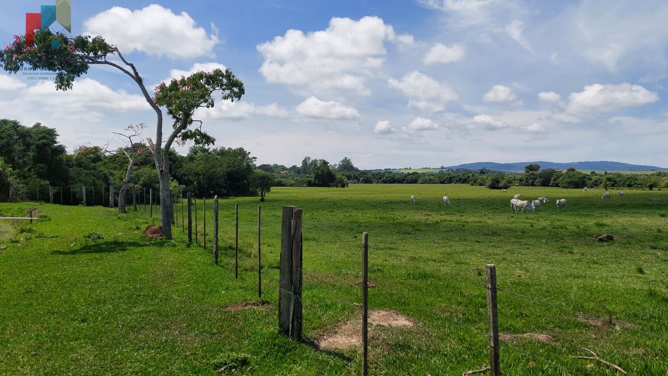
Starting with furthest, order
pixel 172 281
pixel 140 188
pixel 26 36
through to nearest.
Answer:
pixel 140 188, pixel 26 36, pixel 172 281

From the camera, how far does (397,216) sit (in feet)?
112

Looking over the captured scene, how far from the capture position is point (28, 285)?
9.49 metres

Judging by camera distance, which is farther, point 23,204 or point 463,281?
point 23,204

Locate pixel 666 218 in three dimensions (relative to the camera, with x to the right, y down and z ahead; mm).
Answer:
(26259, 2407, 29522)

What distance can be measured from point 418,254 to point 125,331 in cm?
1246

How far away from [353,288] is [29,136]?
146 feet

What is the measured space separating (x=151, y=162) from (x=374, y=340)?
65475mm

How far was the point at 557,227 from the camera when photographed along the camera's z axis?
84.2 ft

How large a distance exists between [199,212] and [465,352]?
117 feet

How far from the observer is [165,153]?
1926cm

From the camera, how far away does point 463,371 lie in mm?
5342

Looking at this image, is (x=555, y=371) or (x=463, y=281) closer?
(x=555, y=371)

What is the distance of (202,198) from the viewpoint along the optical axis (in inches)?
2927

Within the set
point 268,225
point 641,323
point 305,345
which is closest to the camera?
point 305,345

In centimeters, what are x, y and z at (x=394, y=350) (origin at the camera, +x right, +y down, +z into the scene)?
(99, 267, 610)

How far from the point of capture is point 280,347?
6193 millimetres

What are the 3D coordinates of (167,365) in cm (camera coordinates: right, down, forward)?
(-254, 271, 563)

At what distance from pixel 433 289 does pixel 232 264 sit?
662 centimetres

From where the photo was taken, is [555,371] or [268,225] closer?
[555,371]

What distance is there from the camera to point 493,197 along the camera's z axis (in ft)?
196

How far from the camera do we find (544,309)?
333 inches

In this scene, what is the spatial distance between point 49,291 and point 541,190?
8598 centimetres
